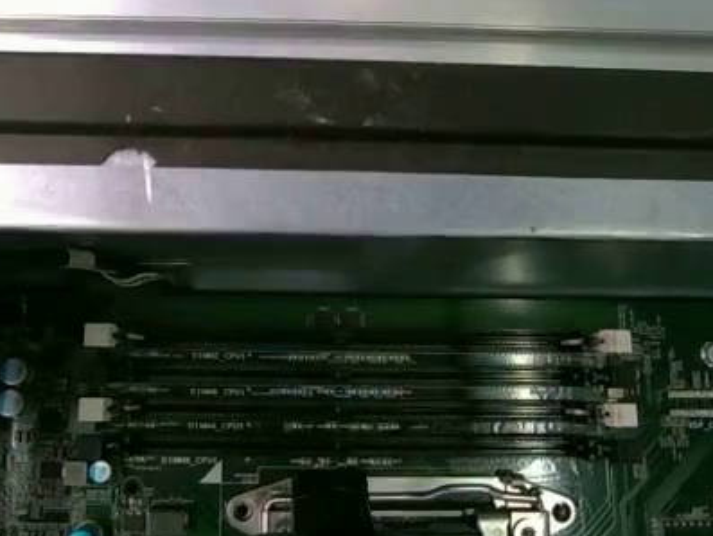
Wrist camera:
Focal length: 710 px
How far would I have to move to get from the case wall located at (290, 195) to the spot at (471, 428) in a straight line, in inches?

6.5 inches

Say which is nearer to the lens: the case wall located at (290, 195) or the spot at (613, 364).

the case wall located at (290, 195)

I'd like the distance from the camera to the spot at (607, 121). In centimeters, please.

7.7 centimeters

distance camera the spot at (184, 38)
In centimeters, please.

24.9 centimeters

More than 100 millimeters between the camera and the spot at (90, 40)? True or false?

true

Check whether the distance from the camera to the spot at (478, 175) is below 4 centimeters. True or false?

false

